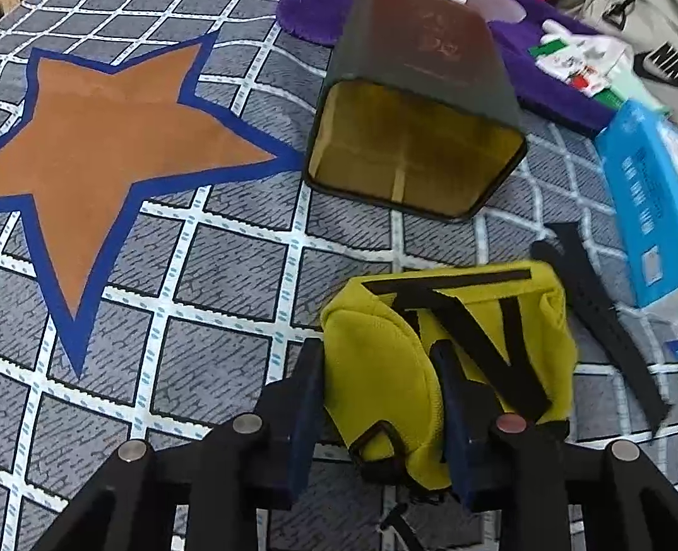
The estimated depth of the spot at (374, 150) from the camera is 14.3 centimeters.
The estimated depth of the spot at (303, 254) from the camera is 15.0 centimeters.
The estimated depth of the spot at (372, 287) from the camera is 12.1 centimeters.
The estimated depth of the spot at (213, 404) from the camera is 11.8 centimeters.
